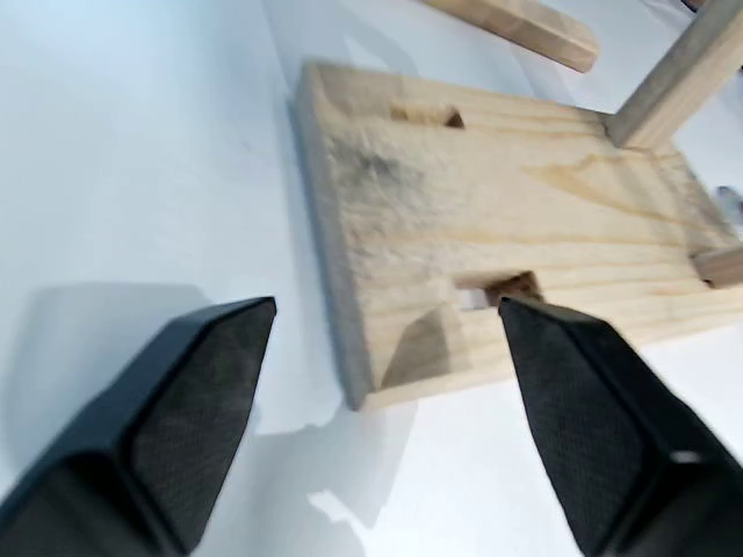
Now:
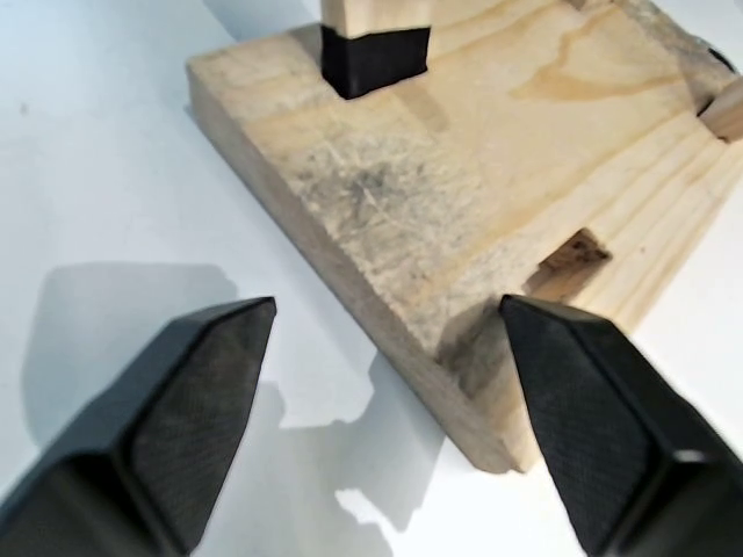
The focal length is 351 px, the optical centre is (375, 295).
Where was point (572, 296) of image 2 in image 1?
hidden
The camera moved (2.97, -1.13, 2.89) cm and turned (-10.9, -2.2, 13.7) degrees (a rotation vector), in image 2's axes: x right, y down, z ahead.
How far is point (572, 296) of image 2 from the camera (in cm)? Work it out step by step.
Match in image 1: hidden, so can't triangulate
Estimated depth ≈ 11.3 cm
